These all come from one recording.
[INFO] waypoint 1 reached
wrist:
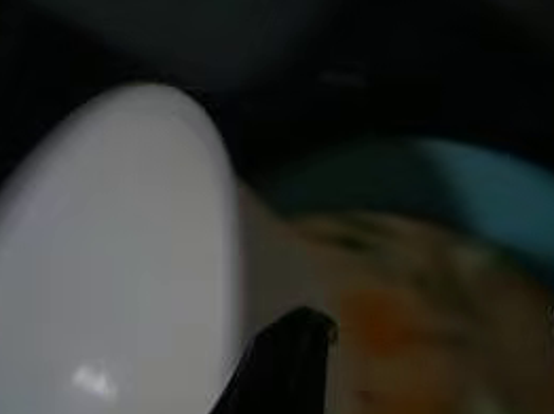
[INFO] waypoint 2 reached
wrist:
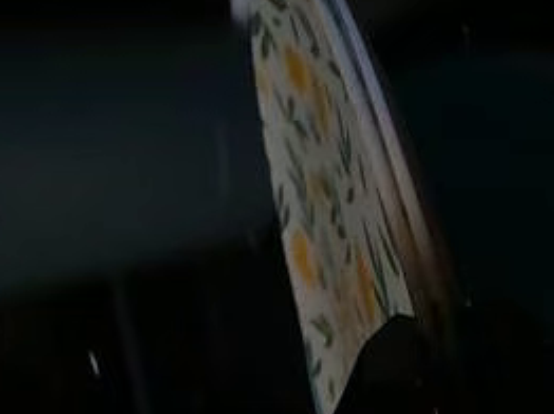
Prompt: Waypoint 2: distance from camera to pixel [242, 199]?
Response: Roughly 15.9 in from the viewpoint.

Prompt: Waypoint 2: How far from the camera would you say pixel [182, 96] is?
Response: It's roughly 15.8 in from the lens.

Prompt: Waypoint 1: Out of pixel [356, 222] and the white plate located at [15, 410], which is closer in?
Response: Pixel [356, 222] is in front.

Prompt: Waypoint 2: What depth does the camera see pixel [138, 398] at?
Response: I'd estimate 20.6 in.

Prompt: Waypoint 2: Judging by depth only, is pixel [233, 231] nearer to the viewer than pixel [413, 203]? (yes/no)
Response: no

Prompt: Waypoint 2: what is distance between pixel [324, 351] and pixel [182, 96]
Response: Looks like 9.3 in.

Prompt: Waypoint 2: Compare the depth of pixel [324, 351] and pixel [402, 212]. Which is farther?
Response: My answer is pixel [324, 351].

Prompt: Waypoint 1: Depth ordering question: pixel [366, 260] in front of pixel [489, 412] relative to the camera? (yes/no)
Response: no

